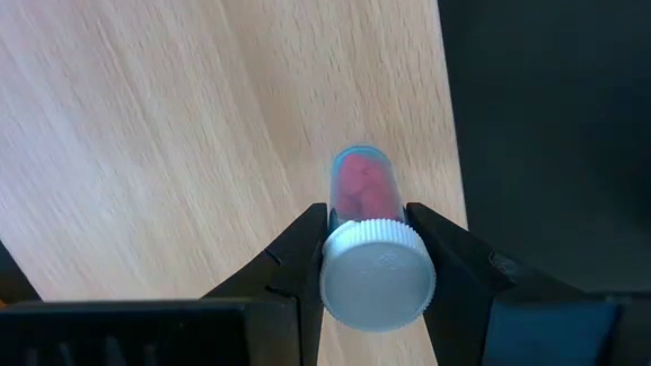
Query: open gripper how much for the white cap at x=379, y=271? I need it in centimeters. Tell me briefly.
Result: The estimated width of the white cap at x=379, y=271 is 2.4 cm.
